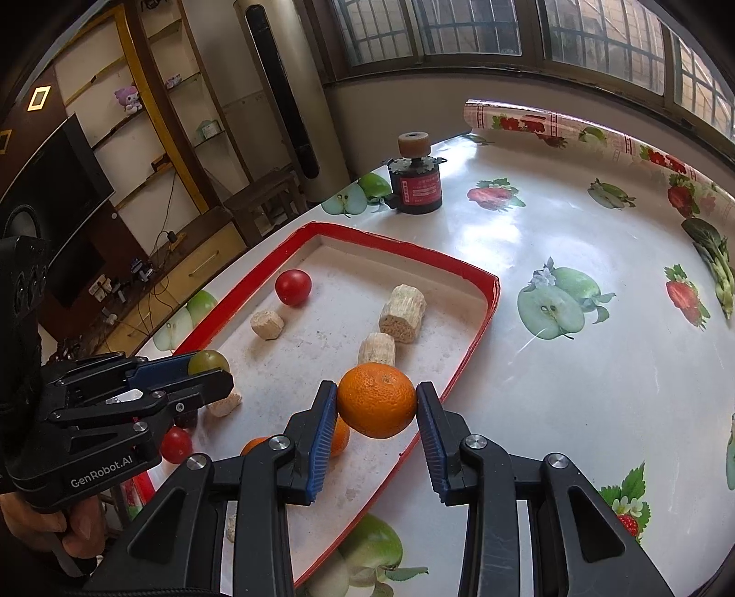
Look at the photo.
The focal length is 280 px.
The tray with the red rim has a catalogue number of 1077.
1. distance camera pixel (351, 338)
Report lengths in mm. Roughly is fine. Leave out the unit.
217
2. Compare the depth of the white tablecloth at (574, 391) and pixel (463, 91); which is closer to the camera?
white tablecloth at (574, 391)
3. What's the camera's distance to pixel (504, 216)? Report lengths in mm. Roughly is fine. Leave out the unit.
278
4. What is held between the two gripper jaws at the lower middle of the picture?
It is an orange citrus fruit.
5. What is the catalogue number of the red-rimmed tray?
The tray's catalogue number is 1077.
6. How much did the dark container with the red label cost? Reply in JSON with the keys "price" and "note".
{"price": null, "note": "The price can't be told from the photo."}
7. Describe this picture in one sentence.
Two black grippers hold round fruit over a red-rimmed white tray of corn pieces and small fruits, on a table with a fruit-patterned cover in a room with barred windows.
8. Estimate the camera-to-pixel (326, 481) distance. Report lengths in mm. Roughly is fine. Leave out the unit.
153
